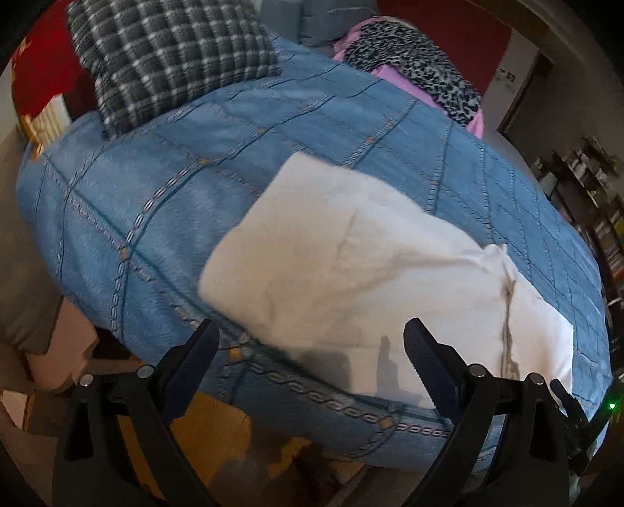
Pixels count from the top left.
> Could you tell me how far apart the spot at pixel [435, 198] and the pants seen at [351, 265] really are? A rough figure will do. Tell me briefly.
About 240 mm, straight-line.
> Which one's nearer, the pants seen at [351, 265] or the spot at pixel [435, 198]? Tell me briefly.
Going with the pants seen at [351, 265].
> how about the spot at pixel [281, 244], is it farther than 110 mm from the camera
(Y/N)
Y.
> I need the depth offset of the spot at pixel [443, 116] relative to the spot at pixel [335, 213], please. A rough figure will do. Tell me briefly.
Close to 358 mm.
